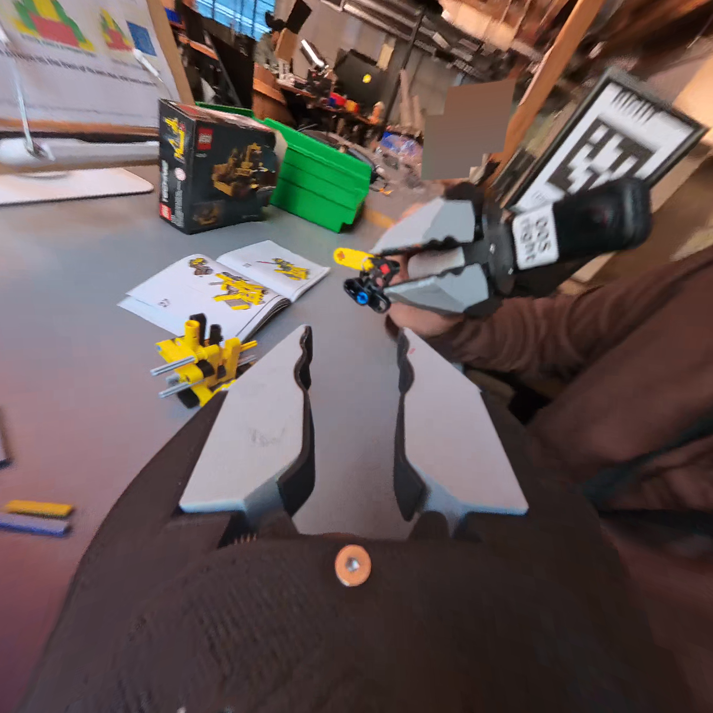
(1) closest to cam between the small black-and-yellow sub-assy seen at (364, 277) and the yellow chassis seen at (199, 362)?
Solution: the small black-and-yellow sub-assy
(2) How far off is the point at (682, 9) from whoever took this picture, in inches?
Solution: around 124.7 inches
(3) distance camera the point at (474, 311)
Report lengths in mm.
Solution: around 194 millimeters
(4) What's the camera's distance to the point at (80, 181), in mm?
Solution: around 361 millimeters
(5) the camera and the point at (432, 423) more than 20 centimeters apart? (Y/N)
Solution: N
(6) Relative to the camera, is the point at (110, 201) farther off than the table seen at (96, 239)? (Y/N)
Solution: Y
